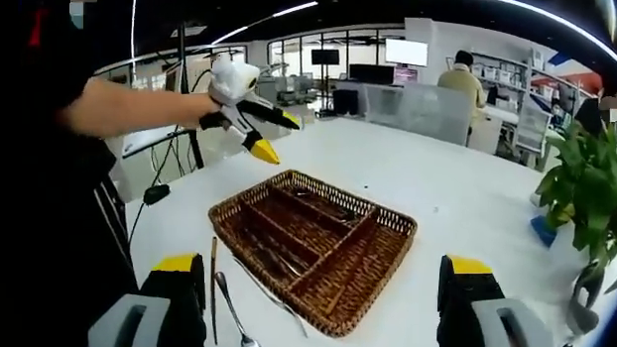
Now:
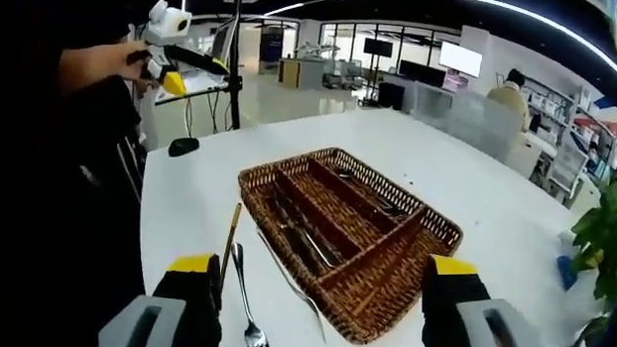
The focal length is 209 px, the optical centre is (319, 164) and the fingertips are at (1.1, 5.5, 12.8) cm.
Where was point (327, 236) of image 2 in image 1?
[293, 250]
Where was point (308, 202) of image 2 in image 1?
[270, 225]
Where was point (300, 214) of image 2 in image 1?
[266, 236]
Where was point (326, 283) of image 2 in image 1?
[296, 289]
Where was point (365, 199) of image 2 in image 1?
[320, 212]
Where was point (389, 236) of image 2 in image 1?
[344, 240]
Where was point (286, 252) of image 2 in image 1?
[258, 270]
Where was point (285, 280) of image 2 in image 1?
[264, 294]
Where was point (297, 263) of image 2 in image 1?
[268, 277]
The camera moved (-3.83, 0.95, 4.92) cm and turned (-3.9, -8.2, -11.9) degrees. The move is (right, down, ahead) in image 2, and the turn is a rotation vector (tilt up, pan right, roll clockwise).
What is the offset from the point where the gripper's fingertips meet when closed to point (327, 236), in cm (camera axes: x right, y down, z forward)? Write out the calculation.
In image 1: (293, 250)
Lens distortion: too large to triangulate
Depth by eye ≈ 31.6 cm
Right of the camera ≈ 1.4 cm
Down from the camera ≈ 11.4 cm
Offset = (right, down, depth) - fingertips = (1.4, 11.4, 31.6) - (1.1, 5.5, 12.8) = (0.3, 5.9, 18.8) cm
Would closing now pinch that exact spot? no
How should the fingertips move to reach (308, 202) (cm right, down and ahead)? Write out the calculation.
In image 1: (270, 225)
Lens distortion: too large to triangulate
Depth by eye ≈ 34.7 cm
Right of the camera = (x - centre x) · depth / focal length = (308 - 319) · 34.7 / 209 = -1.8 cm
Down from the camera = (y - centre y) · depth / focal length = (202 - 164) · 34.7 / 209 = 6.3 cm
Offset = (right, down, depth) - fingertips = (-1.8, 6.3, 34.7) - (1.1, 5.5, 12.8) = (-2.9, 0.8, 21.9) cm
Would closing now pinch that exact spot? no
